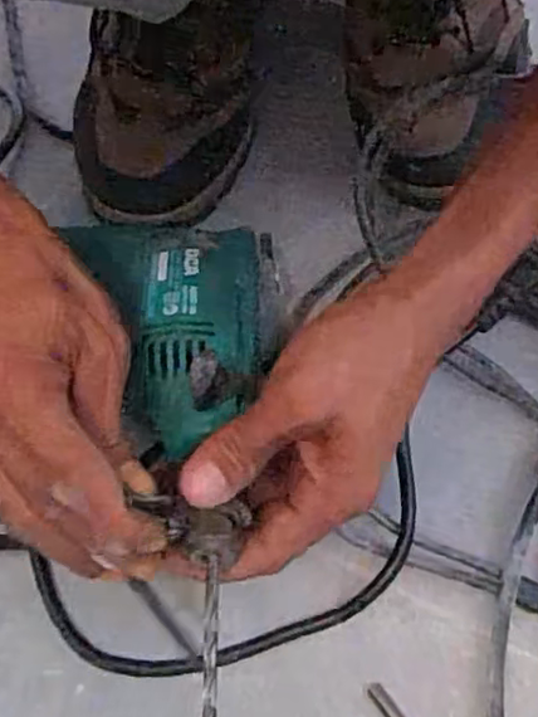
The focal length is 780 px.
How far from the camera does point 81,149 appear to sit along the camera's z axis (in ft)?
1.43

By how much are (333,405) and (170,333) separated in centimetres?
8.8

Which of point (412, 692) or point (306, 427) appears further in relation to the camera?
point (412, 692)

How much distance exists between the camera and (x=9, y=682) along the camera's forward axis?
0.35 metres

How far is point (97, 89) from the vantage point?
1.431 ft

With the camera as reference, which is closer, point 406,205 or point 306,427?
point 306,427

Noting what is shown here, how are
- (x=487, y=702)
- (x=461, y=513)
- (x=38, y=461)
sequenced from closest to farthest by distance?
(x=38, y=461) < (x=487, y=702) < (x=461, y=513)

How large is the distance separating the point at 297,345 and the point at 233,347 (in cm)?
5.8

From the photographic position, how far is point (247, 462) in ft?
0.93

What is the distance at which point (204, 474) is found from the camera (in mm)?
284

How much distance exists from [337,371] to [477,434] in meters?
0.13

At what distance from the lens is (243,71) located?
0.41 metres

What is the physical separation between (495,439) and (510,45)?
8.37 inches

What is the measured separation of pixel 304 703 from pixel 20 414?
0.18 meters

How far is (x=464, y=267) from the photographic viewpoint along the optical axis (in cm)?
28.5

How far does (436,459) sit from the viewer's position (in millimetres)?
379

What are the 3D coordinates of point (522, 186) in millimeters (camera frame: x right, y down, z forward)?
(92, -62, 278)

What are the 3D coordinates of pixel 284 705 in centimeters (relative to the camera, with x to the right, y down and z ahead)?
(0.7, 14.8, 33.6)

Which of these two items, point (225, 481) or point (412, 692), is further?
point (412, 692)

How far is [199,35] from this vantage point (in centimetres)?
41.0

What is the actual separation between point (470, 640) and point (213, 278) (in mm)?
197

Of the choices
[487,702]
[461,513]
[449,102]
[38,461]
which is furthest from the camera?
[449,102]

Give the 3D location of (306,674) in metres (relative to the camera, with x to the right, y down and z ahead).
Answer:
(0.016, 0.137, 0.340)
